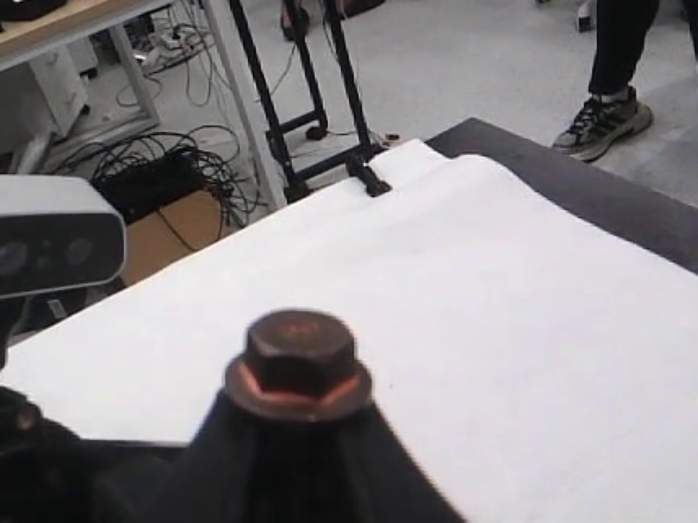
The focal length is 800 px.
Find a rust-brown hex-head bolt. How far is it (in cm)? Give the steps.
Location: (299, 370)
Opposite edges: (230, 365), (362, 365)
Apparent span = 362 − 230 = 132 px
True span ≈ 1.8 cm
Distance from the camera = focal length × true span ÷ apparent span = 800 × 1.8 ÷ 132 = 10.9 cm
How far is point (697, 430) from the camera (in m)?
0.452
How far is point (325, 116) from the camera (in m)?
2.537
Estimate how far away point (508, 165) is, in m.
0.731
